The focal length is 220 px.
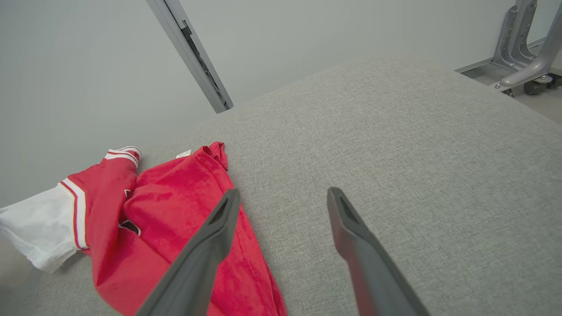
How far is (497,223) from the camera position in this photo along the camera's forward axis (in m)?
0.153

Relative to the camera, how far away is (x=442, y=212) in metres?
0.171

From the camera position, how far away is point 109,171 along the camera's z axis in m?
0.297

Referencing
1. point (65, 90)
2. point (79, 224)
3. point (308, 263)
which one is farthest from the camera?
point (65, 90)

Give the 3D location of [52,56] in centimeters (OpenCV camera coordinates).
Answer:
(-58.8, -30.7, 52.2)

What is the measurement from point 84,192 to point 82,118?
53.0 cm

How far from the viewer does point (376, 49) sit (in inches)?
25.89

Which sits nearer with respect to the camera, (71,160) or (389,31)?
(389,31)

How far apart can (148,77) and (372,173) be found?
2.196 ft

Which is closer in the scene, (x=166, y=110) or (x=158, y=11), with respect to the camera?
(x=158, y=11)

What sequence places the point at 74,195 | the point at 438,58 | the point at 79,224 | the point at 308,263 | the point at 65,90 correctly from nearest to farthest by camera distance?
1. the point at 308,263
2. the point at 79,224
3. the point at 74,195
4. the point at 65,90
5. the point at 438,58

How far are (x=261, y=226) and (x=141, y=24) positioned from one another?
624mm

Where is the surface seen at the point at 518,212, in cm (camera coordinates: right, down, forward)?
(17.9, 2.7, 15.4)

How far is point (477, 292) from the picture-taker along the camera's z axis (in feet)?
0.434

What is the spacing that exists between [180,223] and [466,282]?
248 millimetres

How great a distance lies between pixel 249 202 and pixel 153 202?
0.392 ft

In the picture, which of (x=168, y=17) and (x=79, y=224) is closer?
(x=79, y=224)

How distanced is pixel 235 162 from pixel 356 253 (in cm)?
23.4

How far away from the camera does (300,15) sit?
573 millimetres

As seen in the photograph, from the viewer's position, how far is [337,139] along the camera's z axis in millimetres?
258

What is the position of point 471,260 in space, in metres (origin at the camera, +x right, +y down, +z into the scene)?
(0.132, 0.058, 0.145)

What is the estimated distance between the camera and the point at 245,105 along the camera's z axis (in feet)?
1.382

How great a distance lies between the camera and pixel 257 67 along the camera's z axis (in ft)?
2.132
